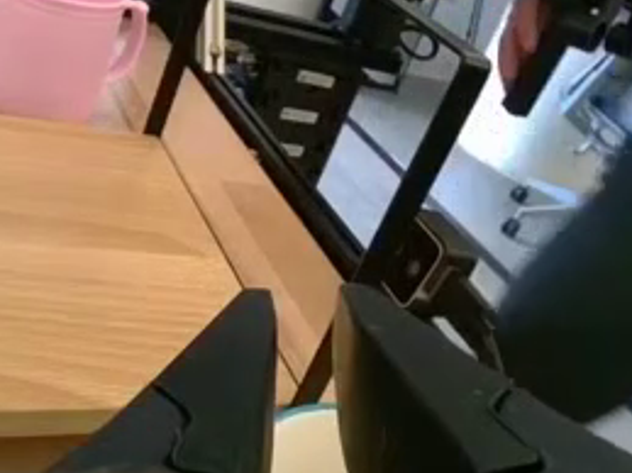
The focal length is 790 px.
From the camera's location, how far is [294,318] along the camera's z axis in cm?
41.6

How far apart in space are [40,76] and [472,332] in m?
0.280

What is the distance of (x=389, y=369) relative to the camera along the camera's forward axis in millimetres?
81

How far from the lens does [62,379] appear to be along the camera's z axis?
0.250 meters

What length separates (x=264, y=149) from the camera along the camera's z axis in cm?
57.2

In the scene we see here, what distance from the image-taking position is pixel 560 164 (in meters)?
2.995

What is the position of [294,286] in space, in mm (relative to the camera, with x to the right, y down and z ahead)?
(-14, 27, 441)

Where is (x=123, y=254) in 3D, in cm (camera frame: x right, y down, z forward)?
(-8.0, 0.7, 32.1)

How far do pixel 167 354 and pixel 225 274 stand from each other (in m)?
0.064

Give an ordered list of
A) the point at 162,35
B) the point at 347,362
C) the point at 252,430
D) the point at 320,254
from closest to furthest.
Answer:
the point at 252,430, the point at 347,362, the point at 320,254, the point at 162,35

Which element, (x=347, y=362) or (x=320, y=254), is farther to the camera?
(x=320, y=254)

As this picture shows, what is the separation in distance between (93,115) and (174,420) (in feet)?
1.575

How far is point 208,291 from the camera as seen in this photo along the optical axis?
322 millimetres

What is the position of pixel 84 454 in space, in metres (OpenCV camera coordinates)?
(-0.019, 0.017, 0.063)

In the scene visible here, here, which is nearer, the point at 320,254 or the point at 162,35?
the point at 320,254

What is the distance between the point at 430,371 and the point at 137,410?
1.14 inches

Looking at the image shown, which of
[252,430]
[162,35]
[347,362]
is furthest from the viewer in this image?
[162,35]

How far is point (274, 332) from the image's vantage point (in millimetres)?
91

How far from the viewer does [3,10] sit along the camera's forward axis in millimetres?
421

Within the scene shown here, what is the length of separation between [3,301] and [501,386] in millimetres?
231

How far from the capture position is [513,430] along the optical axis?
0.069 metres
